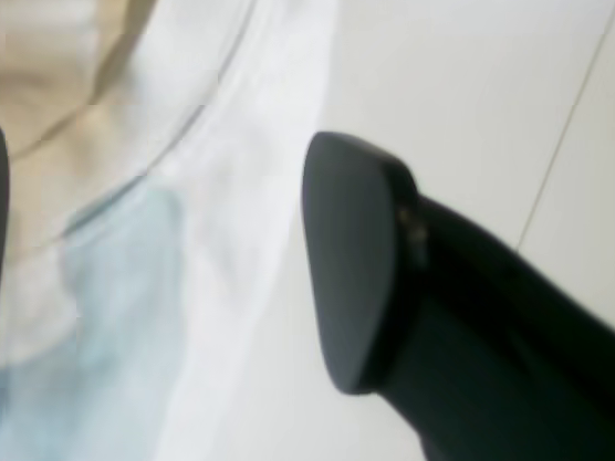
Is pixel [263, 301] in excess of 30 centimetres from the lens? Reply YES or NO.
NO.
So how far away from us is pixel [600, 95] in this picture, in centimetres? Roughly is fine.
Approx. 40 centimetres.
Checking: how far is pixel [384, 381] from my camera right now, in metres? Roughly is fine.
Approx. 0.10 metres.
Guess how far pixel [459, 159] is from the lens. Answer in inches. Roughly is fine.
Approx. 13 inches.
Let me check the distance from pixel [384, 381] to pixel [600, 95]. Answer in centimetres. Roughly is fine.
Approx. 36 centimetres.
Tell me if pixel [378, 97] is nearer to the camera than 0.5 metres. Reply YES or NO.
YES.
